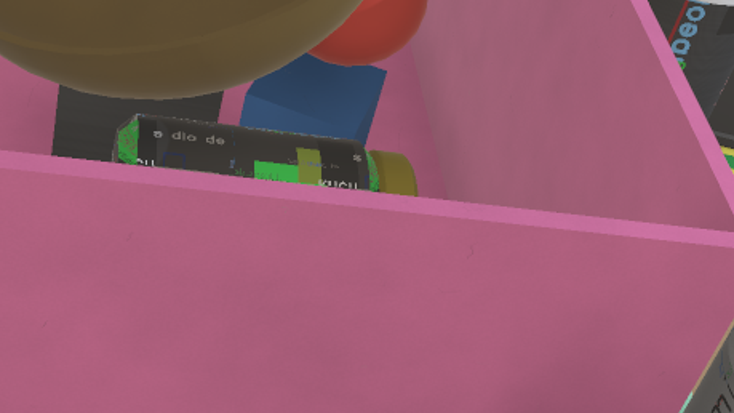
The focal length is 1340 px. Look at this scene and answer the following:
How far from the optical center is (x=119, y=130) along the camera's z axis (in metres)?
0.49

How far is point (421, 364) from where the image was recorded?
1.194 ft

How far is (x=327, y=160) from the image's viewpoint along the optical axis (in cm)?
49.2

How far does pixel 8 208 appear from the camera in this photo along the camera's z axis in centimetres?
31.2

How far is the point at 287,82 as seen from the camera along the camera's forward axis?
0.57 m

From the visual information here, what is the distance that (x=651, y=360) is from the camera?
14.73 inches

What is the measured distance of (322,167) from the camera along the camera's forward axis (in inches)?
19.25

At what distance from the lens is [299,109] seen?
559mm

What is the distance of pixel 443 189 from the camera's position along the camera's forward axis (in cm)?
61.9
